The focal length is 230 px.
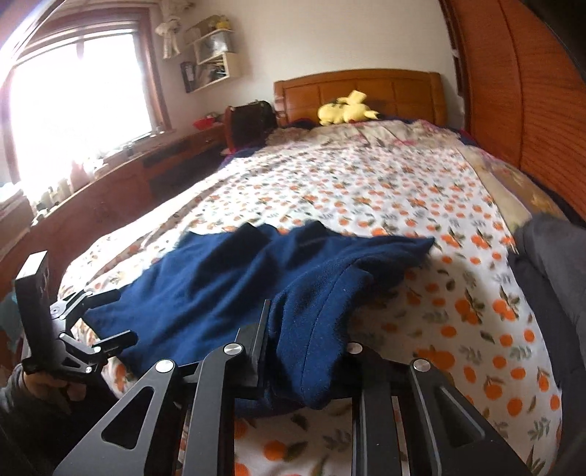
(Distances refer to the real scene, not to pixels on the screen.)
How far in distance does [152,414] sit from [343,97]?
79.68 inches

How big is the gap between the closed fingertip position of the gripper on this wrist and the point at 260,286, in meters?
0.183

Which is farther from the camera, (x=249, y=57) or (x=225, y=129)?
(x=249, y=57)

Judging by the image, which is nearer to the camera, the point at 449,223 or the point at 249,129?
the point at 449,223

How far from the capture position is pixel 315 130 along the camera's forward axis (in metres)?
1.512

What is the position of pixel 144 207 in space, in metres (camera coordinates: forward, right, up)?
(1.223, -0.969, 0.276)

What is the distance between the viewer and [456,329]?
0.663ft

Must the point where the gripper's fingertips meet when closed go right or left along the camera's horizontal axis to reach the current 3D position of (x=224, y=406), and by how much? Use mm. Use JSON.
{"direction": "left", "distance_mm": 21}

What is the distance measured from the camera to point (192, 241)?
48.1 cm

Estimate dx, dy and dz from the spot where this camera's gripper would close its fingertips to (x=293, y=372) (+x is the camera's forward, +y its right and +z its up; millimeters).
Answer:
(-50, -1, -12)

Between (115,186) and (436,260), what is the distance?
1523 mm

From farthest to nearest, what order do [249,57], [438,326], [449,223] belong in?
[249,57] > [449,223] > [438,326]

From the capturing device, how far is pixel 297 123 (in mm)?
1662

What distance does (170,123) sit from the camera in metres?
1.678

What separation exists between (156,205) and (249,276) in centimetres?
136.1

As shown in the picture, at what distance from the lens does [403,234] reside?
0.380m

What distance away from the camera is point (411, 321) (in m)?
0.235

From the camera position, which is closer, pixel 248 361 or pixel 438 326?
pixel 248 361

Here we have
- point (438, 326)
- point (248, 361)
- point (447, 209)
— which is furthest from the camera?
point (447, 209)

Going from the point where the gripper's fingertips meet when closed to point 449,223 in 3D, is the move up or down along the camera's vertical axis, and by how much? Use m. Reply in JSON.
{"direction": "up", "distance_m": 0.089}

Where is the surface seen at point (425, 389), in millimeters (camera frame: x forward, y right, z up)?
(52, 42, -45)

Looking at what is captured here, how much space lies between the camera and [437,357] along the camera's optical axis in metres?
0.179

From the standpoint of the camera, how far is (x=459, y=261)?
294 mm

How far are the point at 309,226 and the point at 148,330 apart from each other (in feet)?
1.003

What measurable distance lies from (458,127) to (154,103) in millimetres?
2745

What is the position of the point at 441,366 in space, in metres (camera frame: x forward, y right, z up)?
(0.168, 0.150, -0.118)

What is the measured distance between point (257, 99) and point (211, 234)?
200.9 centimetres
